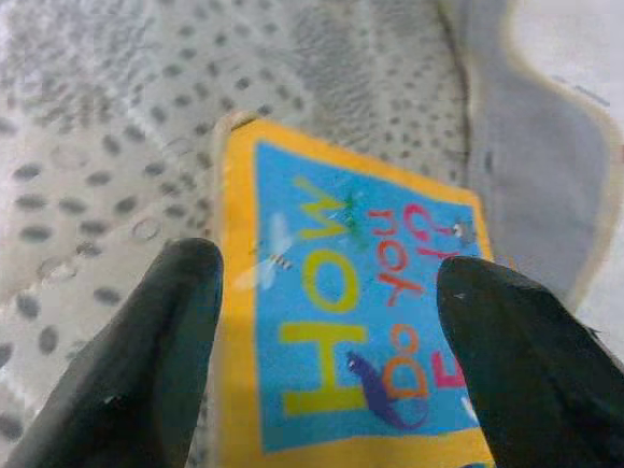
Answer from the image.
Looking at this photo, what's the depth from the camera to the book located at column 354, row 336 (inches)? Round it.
7 in.
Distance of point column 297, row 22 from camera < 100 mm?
No.
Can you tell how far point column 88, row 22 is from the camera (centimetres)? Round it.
19 cm.
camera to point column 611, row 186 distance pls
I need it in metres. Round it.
0.25 m.
